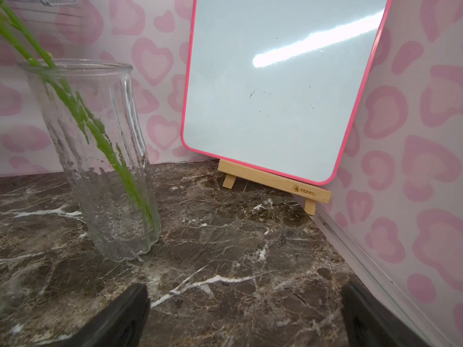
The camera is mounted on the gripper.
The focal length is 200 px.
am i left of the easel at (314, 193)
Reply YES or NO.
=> YES.
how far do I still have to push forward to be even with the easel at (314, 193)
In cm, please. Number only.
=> 22
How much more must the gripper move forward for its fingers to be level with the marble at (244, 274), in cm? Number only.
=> 11
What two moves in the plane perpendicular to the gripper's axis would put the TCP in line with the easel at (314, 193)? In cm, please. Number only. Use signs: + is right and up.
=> (12, -8)
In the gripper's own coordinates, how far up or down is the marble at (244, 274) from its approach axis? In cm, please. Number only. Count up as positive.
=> -11
